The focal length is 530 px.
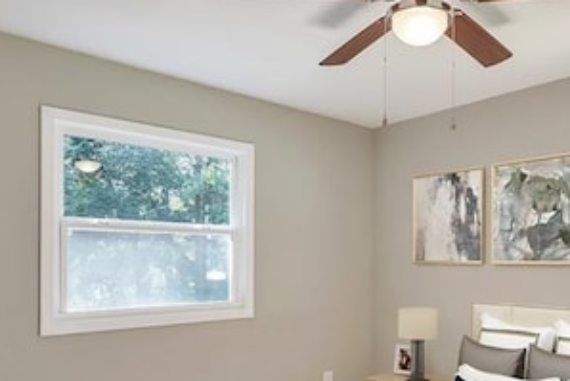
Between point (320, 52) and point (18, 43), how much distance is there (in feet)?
5.11

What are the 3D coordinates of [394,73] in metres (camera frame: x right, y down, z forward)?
(0.70, -0.72, 3.29)

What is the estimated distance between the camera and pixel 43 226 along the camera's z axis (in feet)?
10.1

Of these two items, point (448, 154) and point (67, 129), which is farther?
point (448, 154)

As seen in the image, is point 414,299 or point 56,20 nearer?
point 56,20

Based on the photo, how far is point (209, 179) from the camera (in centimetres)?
378

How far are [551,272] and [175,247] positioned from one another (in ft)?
8.05

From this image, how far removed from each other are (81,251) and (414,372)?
2.23 m

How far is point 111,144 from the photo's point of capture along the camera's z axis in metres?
3.41

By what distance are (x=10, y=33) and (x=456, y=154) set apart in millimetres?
2813

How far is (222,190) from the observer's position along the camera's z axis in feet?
12.6

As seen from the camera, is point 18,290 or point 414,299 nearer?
point 18,290

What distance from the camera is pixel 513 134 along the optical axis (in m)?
3.46

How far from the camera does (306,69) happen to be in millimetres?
3310

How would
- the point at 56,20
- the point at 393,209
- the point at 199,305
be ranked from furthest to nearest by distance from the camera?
1. the point at 393,209
2. the point at 199,305
3. the point at 56,20

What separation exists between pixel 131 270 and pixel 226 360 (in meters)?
0.88

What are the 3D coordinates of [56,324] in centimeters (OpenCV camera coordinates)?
(-120, 74, 306)

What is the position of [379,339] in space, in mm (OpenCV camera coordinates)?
(816, 1278, 4342)

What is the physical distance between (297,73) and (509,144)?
1511 mm

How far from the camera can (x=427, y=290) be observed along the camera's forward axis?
395cm

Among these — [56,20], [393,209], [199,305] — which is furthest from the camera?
[393,209]

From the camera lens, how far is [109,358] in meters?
3.21

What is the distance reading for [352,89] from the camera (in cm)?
362
